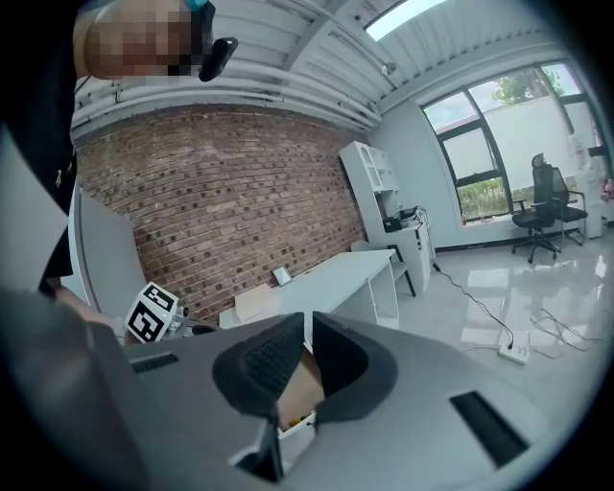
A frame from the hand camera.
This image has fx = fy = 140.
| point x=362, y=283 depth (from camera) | 28.6 inches. |
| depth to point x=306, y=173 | 53.7 inches. |
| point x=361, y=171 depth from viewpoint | 58.8 inches. |
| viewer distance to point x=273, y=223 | 44.1 inches. |
